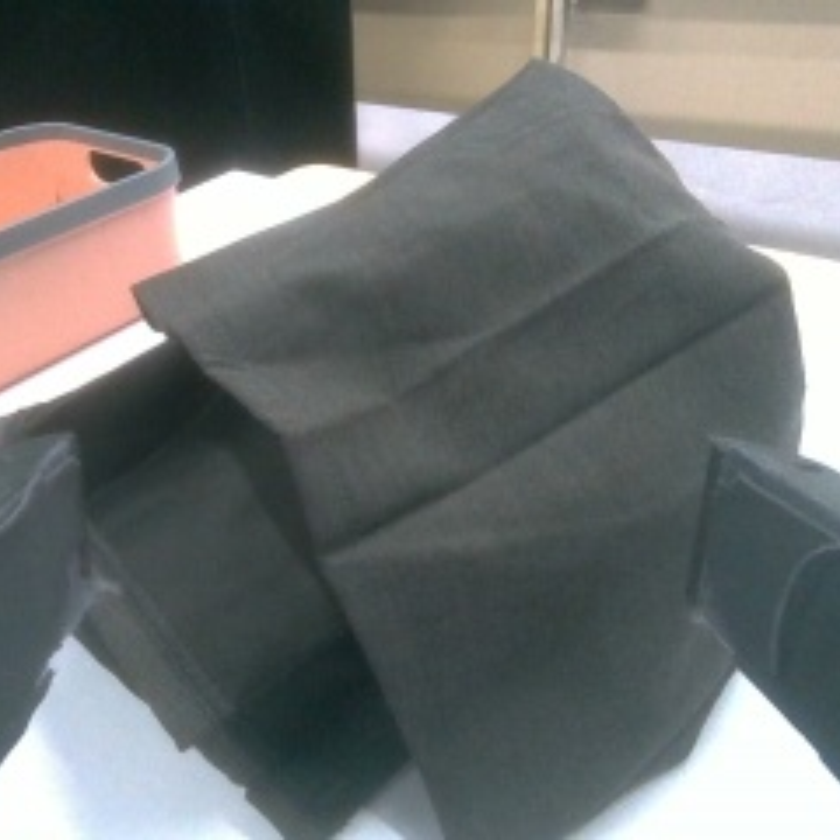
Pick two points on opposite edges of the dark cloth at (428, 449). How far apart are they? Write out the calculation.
Physical size ≈ 18.7 cm
Edges: (301, 223), (621, 790)
Size in pixels = √((621 - 301)² + (790 - 223)²) = 651 px
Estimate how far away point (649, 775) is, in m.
0.224
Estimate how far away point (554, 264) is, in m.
0.209
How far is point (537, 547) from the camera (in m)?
0.193
